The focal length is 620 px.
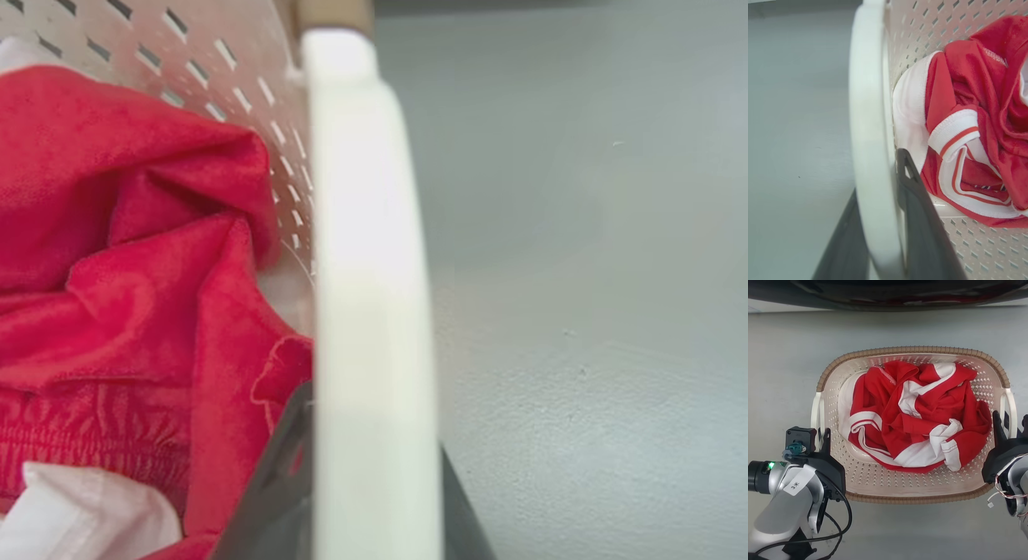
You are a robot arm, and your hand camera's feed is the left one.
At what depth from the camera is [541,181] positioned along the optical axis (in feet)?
0.72

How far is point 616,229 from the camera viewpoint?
211mm

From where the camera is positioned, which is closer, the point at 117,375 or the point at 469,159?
the point at 117,375

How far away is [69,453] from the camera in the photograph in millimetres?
137

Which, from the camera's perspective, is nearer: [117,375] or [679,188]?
[117,375]

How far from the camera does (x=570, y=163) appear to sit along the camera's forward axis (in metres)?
0.22

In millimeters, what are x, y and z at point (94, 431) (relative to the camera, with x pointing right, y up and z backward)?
(-65, -35, -140)

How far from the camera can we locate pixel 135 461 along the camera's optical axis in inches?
5.67

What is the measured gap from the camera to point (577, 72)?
22.8 cm

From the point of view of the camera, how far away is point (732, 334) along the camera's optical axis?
0.20 m

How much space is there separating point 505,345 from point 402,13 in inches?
5.02

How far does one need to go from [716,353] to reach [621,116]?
0.284 feet

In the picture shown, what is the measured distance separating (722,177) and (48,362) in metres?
0.21

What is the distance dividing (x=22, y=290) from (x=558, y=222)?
0.526 feet

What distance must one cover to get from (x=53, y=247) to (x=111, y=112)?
33mm

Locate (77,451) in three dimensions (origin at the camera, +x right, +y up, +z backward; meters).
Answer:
(-0.068, -0.039, -0.138)

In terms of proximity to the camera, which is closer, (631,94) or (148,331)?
(148,331)

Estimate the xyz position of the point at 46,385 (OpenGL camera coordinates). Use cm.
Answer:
(-7.3, -2.4, -13.6)

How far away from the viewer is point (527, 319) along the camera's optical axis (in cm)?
20.6

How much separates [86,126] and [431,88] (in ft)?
0.42

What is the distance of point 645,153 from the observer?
0.22m
